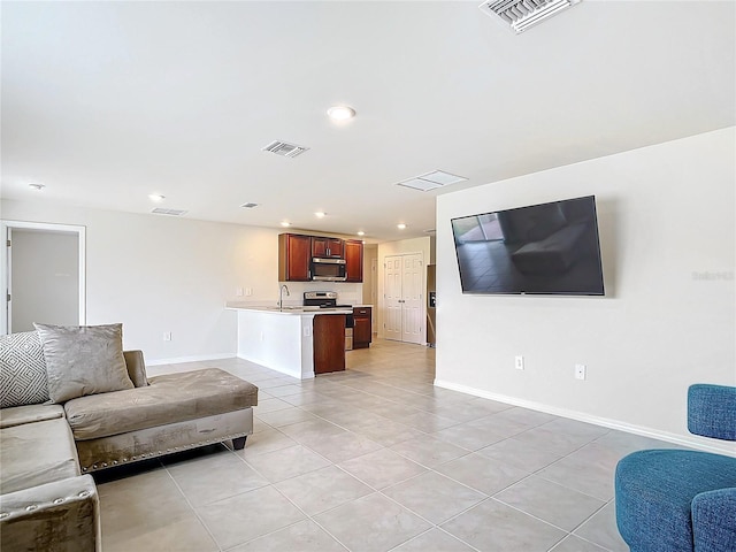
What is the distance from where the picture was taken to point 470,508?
2148 mm

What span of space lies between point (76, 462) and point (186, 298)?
5.19 meters

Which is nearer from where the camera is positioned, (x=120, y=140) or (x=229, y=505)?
(x=229, y=505)

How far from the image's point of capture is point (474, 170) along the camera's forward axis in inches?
151

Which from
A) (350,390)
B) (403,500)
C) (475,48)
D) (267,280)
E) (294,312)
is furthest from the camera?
(267,280)

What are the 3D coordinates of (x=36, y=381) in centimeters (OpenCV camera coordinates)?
(-211, 67, 254)

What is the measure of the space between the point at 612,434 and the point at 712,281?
1.39 m

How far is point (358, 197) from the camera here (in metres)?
4.98

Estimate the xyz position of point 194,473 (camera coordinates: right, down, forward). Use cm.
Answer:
(-112, 128, 259)

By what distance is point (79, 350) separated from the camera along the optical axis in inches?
106

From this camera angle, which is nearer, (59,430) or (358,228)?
(59,430)

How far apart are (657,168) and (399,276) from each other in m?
6.59

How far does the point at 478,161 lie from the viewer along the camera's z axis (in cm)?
356

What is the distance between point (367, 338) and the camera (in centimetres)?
838

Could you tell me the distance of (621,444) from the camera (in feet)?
9.89

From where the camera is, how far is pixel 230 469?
8.63 feet

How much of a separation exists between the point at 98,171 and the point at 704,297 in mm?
5318

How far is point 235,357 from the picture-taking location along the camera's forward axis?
699 cm

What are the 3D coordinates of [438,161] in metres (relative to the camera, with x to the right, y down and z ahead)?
(0.63, -1.02, 3.56)

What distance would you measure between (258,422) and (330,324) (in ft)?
7.80

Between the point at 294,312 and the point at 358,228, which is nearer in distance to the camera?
the point at 294,312

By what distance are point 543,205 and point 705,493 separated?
2714 millimetres

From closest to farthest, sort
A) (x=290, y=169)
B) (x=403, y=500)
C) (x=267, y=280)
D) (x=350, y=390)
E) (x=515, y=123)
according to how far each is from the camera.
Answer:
(x=403, y=500)
(x=515, y=123)
(x=290, y=169)
(x=350, y=390)
(x=267, y=280)
